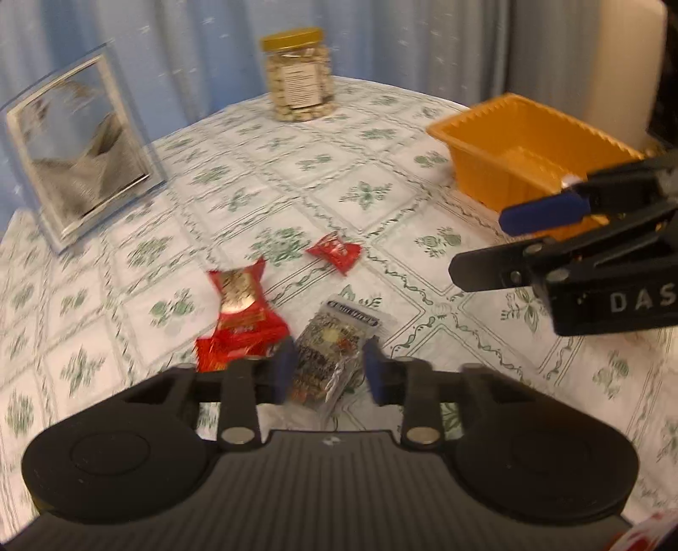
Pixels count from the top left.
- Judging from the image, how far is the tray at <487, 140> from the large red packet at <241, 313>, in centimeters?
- 29.7 centimeters
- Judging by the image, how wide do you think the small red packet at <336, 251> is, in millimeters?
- 22 millimeters
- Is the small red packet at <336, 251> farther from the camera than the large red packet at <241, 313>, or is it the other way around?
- The small red packet
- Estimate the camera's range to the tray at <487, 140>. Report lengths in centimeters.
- 29.3 centimeters
